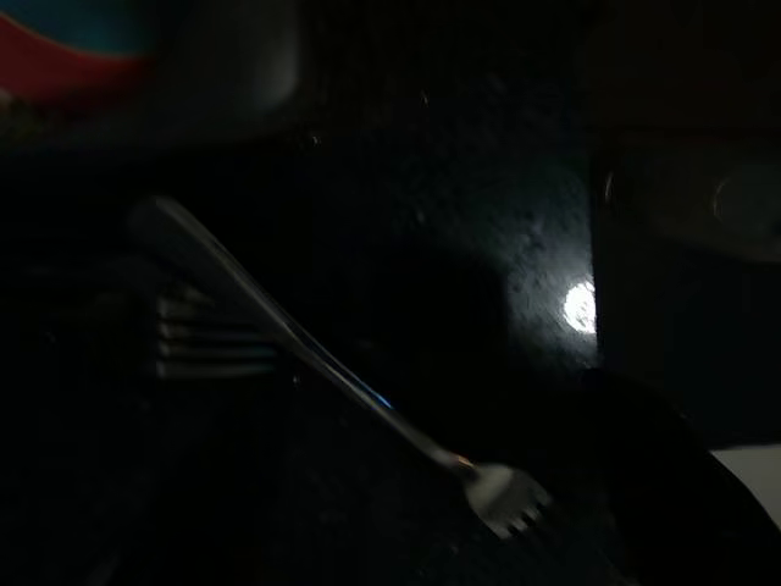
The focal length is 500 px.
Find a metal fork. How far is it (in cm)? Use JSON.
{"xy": [505, 497], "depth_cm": 17.1}
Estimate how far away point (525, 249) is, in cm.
15.0
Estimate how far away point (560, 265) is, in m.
0.152
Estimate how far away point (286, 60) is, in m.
0.141
